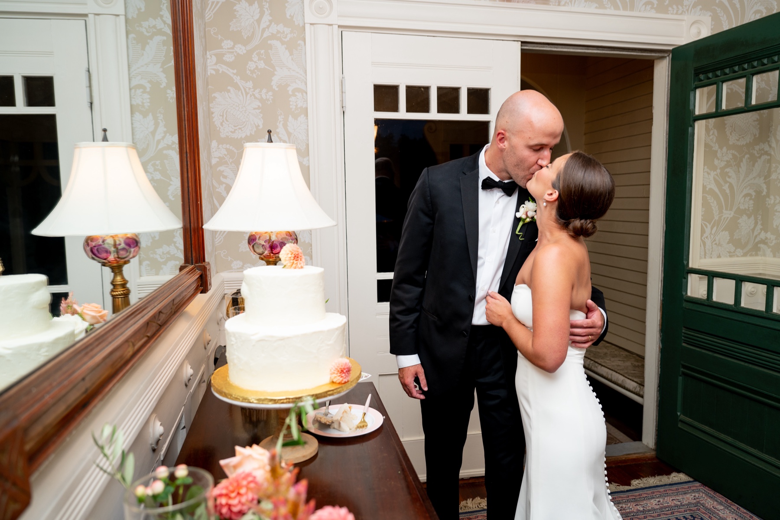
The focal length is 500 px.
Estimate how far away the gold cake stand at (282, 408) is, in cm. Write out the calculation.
Edges: (211, 377), (360, 377)
Physical size ≈ 31.4 cm
Size in pixels = 360 - 211 = 149 px
Distance from the camera = focal length · physical size / size in pixels = 500 · 31.4 / 149 = 105.4 cm
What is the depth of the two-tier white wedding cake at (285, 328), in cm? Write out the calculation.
Edges: (280, 266), (280, 391)
Physical size ≈ 26.7 cm
Size in pixels = 391 - 266 = 125 px
Distance from the camera = focal length · physical size / size in pixels = 500 · 26.7 / 125 = 106.8 cm
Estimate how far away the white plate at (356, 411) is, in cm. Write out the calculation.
Edges: (307, 420), (383, 420)
Physical size ≈ 19.6 cm
Size in pixels = 383 - 307 = 76 px
Distance from the camera = focal length · physical size / size in pixels = 500 · 19.6 / 76 = 128.9 cm
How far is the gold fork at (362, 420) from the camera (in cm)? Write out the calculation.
Edges: (370, 394), (356, 428)
Physical size ≈ 9.6 cm
Size in pixels = √((370 - 356)² + (428 - 394)²) = 37 px
Distance from the camera = focal length · physical size / size in pixels = 500 · 9.6 / 37 = 129.7 cm
